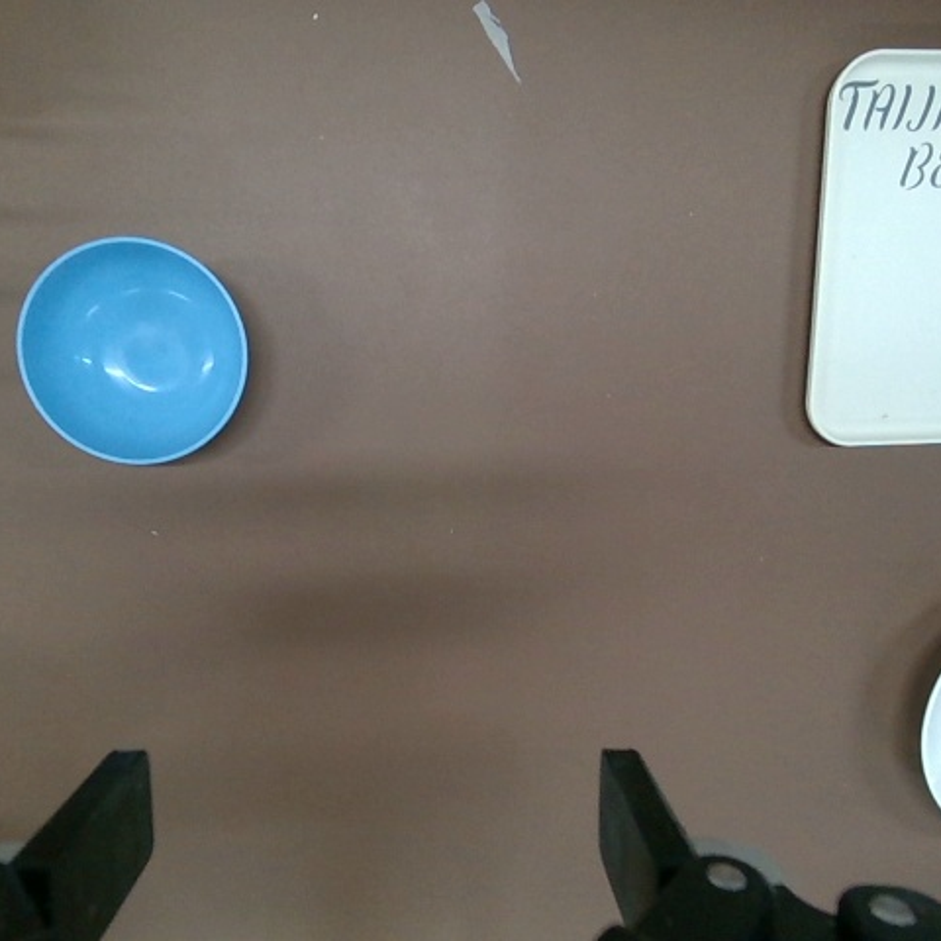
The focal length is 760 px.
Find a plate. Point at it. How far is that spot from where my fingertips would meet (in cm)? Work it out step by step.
Where the fingertips would meet: at (378, 766), depth ≈ 16.4 cm
Plate: at (932, 240), depth ≈ 52.5 cm
Forward = object depth − fingertip depth = 52.5 − 16.4 = 36.1 cm
Right of the fingertips ≈ 36.4 cm
Down from the fingertips ≈ -22.9 cm
Straight-line distance = √(forward² + right² + down²) = √(36.1² + 36.4² + (-22.9)²) = 56.1 cm
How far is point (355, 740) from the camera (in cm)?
56.5
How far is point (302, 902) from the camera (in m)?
0.588
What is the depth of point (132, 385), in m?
0.493
